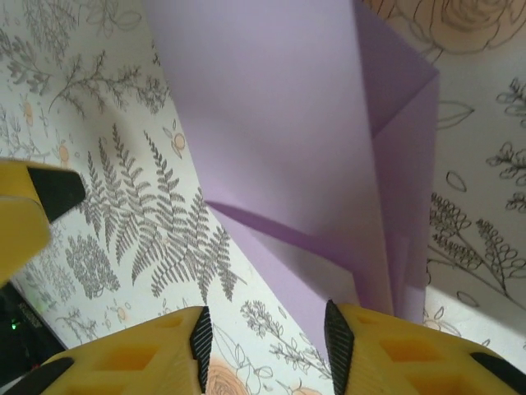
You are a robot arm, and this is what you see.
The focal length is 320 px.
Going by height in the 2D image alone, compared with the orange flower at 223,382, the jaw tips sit higher.
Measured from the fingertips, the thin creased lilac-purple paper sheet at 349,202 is 0.049 metres away.
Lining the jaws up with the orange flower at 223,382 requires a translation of 0.024 metres to the left and 0.095 metres down.
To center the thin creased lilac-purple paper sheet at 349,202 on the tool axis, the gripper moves 0.029 metres to the right and 0.022 metres up.
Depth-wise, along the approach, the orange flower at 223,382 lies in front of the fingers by 0.047 metres.
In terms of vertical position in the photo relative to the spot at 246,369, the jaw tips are further up.
